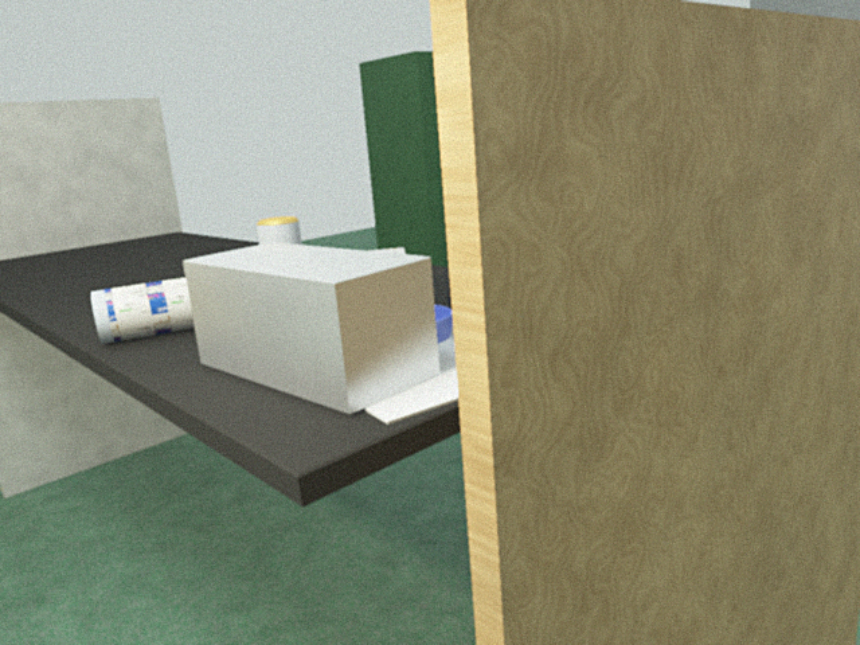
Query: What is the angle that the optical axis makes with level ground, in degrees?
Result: roughly 16°
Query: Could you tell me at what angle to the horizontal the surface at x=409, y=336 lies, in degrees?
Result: roughly 90°
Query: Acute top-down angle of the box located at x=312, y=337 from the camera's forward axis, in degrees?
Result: roughly 45°
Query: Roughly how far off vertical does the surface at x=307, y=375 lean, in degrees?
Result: roughly 0°
